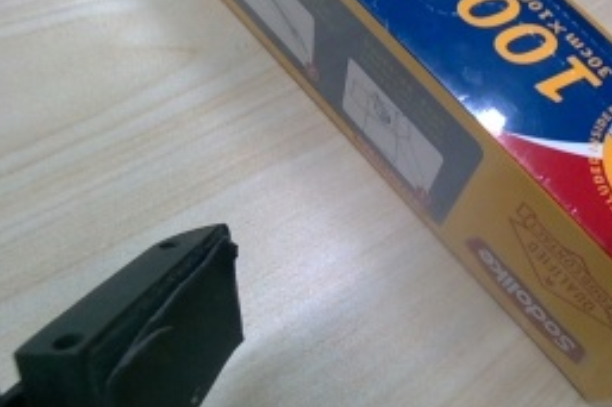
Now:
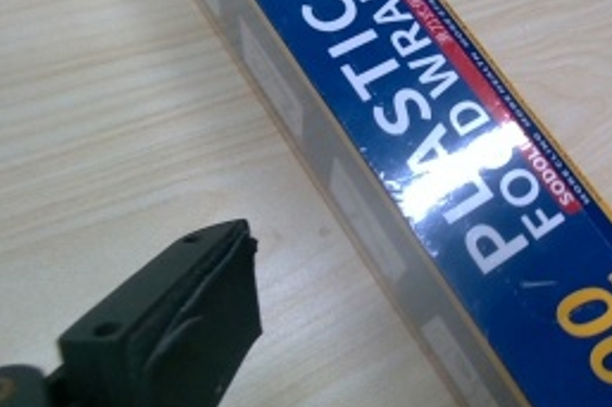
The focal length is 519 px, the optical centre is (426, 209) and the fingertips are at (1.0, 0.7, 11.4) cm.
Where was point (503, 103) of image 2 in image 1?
out of view
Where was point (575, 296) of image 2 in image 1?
out of view
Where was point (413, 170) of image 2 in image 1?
out of view
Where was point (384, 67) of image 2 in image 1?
out of view
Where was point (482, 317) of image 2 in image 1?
[381, 12]
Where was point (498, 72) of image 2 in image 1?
out of view
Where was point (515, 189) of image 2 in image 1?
out of view
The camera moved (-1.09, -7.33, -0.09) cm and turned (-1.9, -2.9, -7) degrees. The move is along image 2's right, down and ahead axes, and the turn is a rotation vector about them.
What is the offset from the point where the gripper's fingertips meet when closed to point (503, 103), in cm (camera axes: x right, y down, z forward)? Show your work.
Same point in image 1: out of view, so can't triangulate
Depth ≈ 13.4 cm
Right of the camera = (x - centre x) × depth / focal length = (503 - 426) × 13.4 / 519 = 2.0 cm
Down from the camera = (y - centre y) × depth / focal length = (103 - 209) × 13.4 / 519 = -2.7 cm
Offset = (right, down, depth) - fingertips = (2.0, -2.7, 13.4) - (1.0, 0.7, 11.4) = (1.0, -3.4, 2.0) cm
Is that point where the fingertips would close? no
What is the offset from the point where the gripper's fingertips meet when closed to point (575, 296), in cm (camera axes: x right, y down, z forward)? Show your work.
Same point in image 1: out of view, so can't triangulate
Depth ≈ 12.1 cm
Right of the camera = (x - centre x) × depth / focal length = (575 - 426) × 12.1 / 519 = 3.5 cm
Down from the camera = (y - centre y) × depth / focal length = (296 - 209) × 12.1 / 519 = 2.0 cm
Offset = (right, down, depth) - fingertips = (3.5, 2.0, 12.1) - (1.0, 0.7, 11.4) = (2.5, 1.3, 0.7) cm
Is that point where the fingertips would close? maybe
